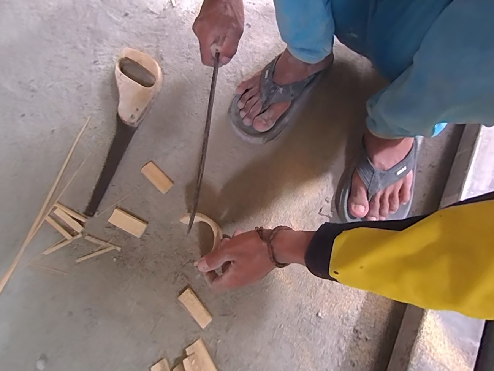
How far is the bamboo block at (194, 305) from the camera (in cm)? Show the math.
Endpoints: (182, 291), (208, 324)
Real size ≈ 6.7 cm
Size in pixels = sqrt((208 - 182)^2 + (324 - 291)^2) = 42 px
Focal length ≈ 250 px
Distance from the camera = focal length * real size / size in pixels = 250 * 6.7 / 42 = 39.9 cm
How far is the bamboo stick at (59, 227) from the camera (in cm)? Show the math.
Endpoints: (45, 216), (71, 239)
Real size ≈ 5.8 cm
Size in pixels = sqrt((71 - 45)^2 + (239 - 216)^2) = 35 px
Distance from the camera = focal length * real size / size in pixels = 250 * 5.8 / 35 = 41.4 cm
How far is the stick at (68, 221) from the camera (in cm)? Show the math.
Endpoints: (55, 209), (82, 231)
Real size ≈ 5.9 cm
Size in pixels = sqrt((82 - 55)^2 + (231 - 209)^2) = 35 px
Distance from the camera = focal length * real size / size in pixels = 250 * 5.9 / 35 = 42.1 cm
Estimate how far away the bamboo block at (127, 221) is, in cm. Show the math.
Endpoints: (111, 213), (144, 231)
Real size ≈ 6.5 cm
Size in pixels = sqrt((144 - 111)^2 + (231 - 213)^2) = 38 px
Distance from the camera = focal length * real size / size in pixels = 250 * 6.5 / 38 = 42.8 cm
